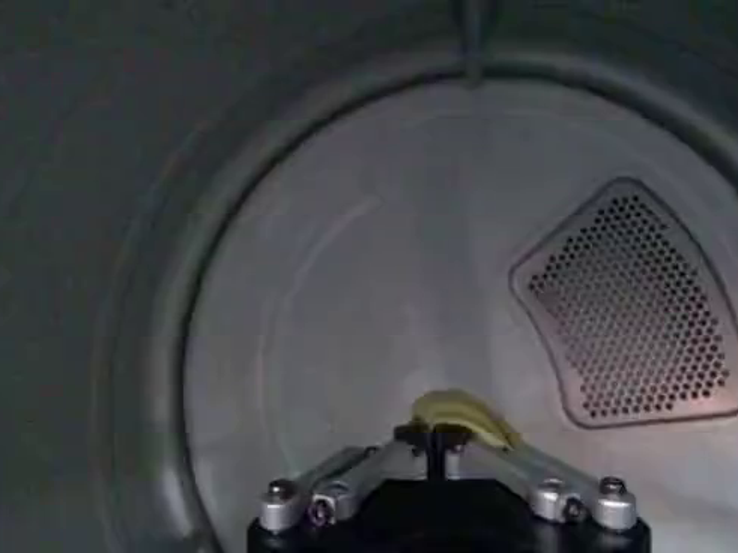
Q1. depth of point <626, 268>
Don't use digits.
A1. sixteen inches

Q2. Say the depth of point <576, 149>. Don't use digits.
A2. sixteen inches

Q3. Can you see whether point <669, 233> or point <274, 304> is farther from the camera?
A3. point <274, 304>

